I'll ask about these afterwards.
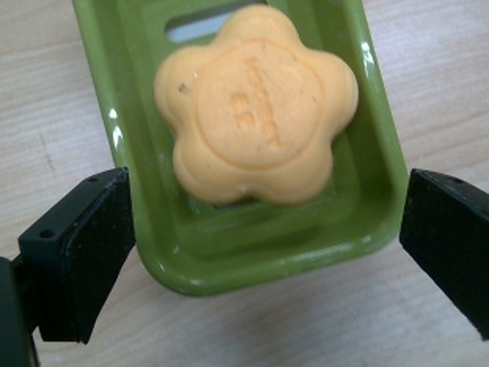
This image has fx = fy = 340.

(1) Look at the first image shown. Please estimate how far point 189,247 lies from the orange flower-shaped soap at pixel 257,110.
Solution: 6 cm
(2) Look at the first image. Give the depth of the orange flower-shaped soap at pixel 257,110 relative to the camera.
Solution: 9 cm
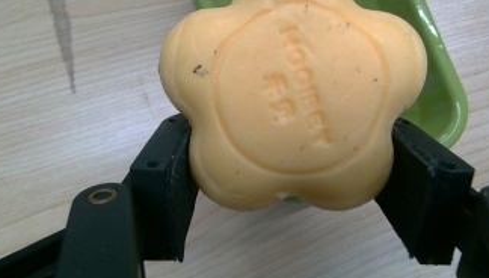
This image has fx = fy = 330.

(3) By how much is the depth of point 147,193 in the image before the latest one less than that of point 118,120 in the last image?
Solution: 6 cm
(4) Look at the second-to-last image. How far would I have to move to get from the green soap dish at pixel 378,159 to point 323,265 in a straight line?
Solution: 4 cm
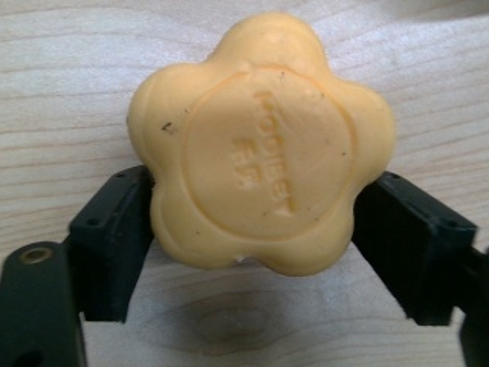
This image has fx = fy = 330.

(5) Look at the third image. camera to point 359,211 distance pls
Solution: 9 cm
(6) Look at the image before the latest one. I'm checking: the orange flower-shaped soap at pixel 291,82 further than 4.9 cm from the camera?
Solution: yep
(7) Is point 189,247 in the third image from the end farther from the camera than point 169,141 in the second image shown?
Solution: yep
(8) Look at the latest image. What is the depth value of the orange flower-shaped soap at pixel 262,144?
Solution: 7 cm
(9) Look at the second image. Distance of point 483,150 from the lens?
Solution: 16 cm
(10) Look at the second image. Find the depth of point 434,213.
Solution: 7 cm
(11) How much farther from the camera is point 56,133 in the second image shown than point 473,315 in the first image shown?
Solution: 10 cm
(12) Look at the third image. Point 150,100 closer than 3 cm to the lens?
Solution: nope
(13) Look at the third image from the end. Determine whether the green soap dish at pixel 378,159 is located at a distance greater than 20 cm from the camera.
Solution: nope
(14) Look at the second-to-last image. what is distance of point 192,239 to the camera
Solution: 16 cm
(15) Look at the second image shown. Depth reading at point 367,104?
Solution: 7 cm
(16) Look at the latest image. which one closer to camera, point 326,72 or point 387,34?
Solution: point 326,72
